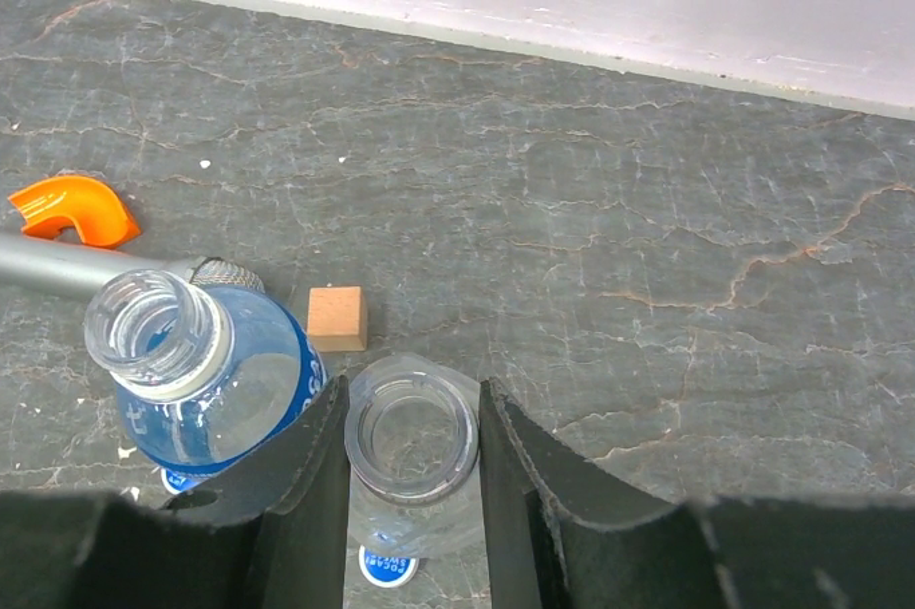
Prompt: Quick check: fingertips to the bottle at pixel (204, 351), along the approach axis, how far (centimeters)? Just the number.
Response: 0.6

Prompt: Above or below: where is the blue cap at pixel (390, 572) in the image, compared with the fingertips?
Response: below

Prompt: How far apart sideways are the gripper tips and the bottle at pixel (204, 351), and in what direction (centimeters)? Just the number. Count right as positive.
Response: -5.4

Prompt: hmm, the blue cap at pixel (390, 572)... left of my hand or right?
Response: left

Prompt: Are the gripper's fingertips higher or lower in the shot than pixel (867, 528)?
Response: higher

